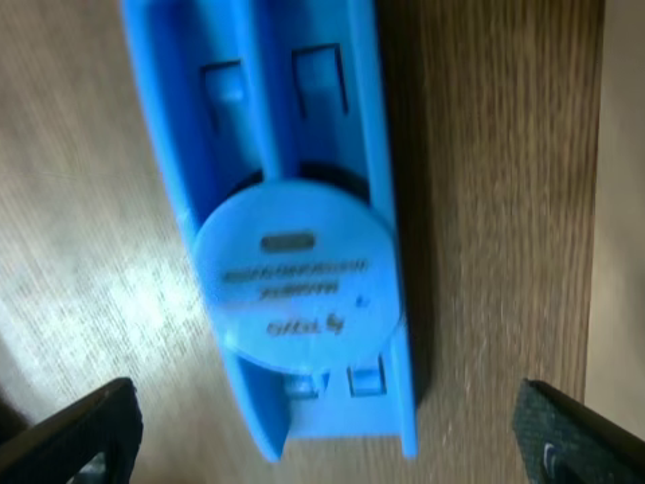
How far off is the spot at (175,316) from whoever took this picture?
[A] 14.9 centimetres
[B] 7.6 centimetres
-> [A]
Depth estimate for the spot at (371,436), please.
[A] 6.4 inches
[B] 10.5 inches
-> [A]
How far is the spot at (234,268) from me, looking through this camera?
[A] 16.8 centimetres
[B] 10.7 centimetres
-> [B]
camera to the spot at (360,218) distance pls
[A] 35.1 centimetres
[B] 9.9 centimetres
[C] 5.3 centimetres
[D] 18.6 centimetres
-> [B]
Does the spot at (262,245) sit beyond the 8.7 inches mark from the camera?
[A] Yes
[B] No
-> [B]
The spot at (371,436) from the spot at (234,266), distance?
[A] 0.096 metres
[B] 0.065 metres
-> [A]
